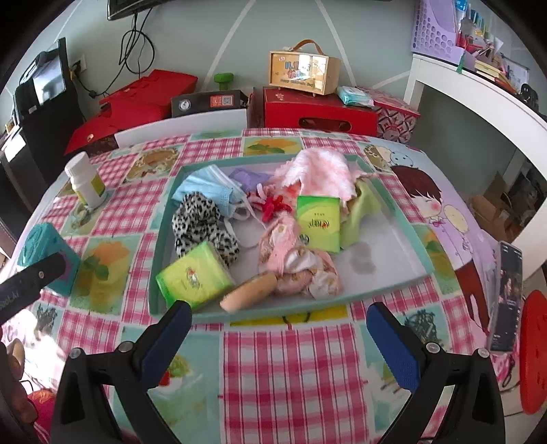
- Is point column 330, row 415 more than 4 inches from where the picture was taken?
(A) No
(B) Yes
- B
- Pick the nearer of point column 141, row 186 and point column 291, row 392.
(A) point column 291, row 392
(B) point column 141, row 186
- A
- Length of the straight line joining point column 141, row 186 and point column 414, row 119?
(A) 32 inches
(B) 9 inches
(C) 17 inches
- A
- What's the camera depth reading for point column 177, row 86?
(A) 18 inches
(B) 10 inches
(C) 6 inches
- A
